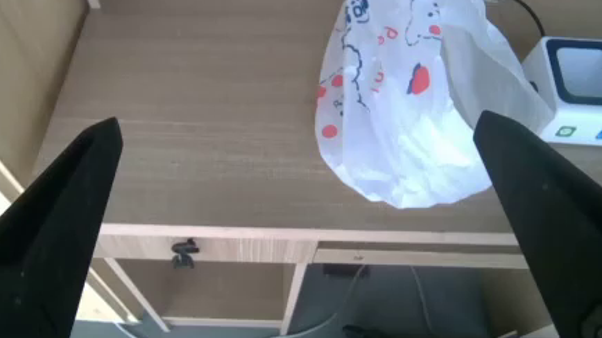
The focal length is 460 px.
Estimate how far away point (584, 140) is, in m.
0.519
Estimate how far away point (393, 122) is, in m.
0.438
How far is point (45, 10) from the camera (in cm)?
54.9
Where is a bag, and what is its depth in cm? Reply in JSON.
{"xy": [407, 72], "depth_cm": 42.7}
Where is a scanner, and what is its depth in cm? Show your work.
Position in the image: (587, 86)
Endpoints: (570, 39), (598, 146)
Apparent span = √((598 - 570)² + (146 - 39)²) = 111 px
True span ≈ 12.7 cm
Distance = focal length × true span / apparent span = 460 × 12.7 / 111 = 52.6 cm
